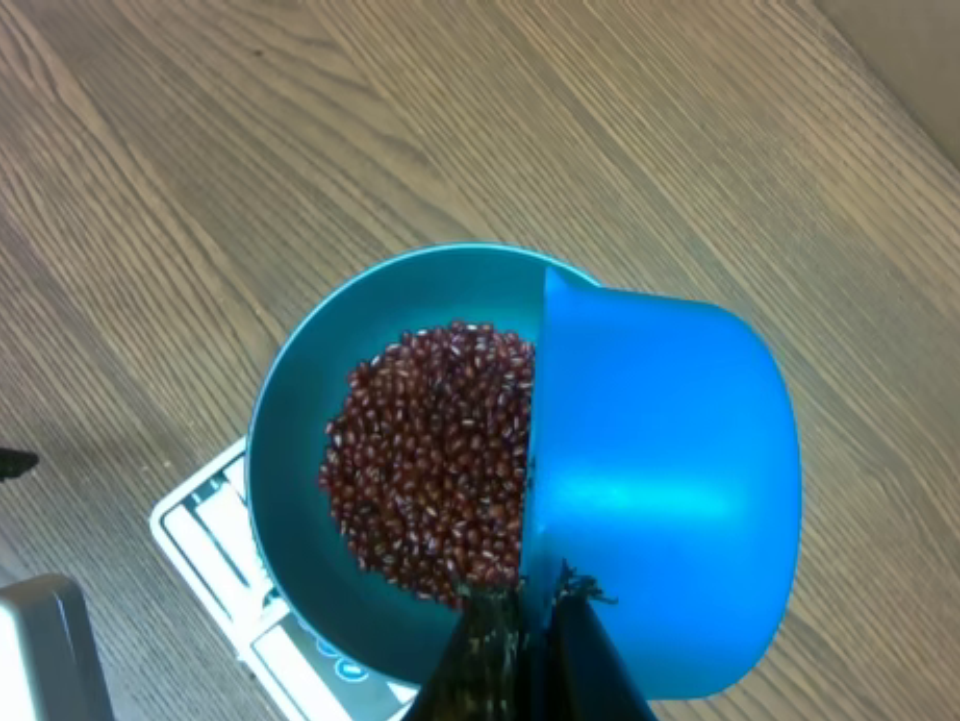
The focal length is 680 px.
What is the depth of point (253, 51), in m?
0.37
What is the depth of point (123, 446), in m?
0.34
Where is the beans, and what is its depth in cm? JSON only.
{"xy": [430, 459], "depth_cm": 29.8}
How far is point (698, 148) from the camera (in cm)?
39.4
